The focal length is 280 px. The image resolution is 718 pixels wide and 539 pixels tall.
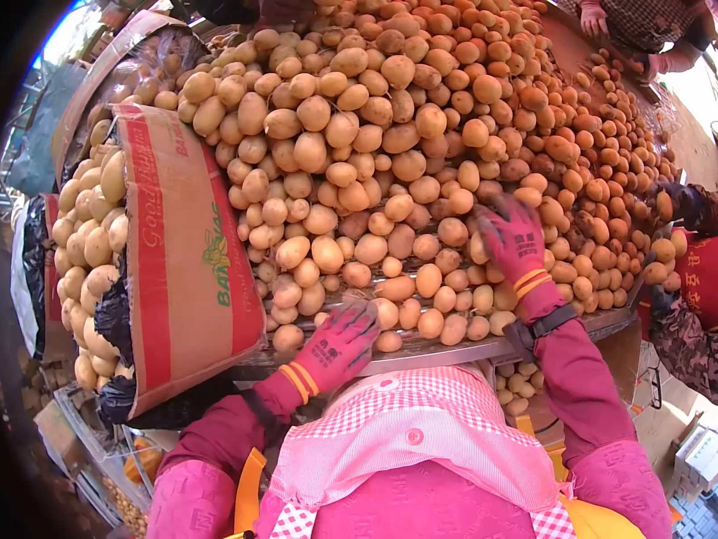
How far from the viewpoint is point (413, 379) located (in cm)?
35.6

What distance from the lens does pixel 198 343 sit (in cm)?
28.5

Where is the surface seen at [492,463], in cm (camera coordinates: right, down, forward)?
(9.8, 15.2, 15.6)

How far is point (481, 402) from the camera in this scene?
328mm

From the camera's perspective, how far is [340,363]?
1.249 feet

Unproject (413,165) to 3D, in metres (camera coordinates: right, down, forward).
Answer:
(0.078, -0.158, 0.391)

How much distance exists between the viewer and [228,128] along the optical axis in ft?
1.09

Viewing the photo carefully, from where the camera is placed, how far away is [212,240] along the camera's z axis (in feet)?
1.04

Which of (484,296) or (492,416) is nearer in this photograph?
(492,416)

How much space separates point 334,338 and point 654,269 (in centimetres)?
56.7

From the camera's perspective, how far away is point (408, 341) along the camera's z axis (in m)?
0.48

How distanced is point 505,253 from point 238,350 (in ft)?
1.33

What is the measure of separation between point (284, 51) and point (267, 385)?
0.49 metres

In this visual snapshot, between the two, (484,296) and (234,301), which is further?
(484,296)

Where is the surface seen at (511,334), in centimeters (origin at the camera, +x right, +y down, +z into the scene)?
(22.0, 9.5, 34.8)

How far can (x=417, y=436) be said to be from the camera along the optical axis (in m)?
0.20

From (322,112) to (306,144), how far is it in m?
0.05

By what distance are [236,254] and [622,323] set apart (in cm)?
75.5

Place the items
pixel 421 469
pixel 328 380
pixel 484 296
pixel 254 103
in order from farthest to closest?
pixel 484 296, pixel 328 380, pixel 254 103, pixel 421 469

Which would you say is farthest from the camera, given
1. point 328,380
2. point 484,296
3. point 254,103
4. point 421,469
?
point 484,296

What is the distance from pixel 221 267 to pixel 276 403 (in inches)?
7.39

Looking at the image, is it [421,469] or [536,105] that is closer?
[421,469]

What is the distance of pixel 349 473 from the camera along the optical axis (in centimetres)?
17.4
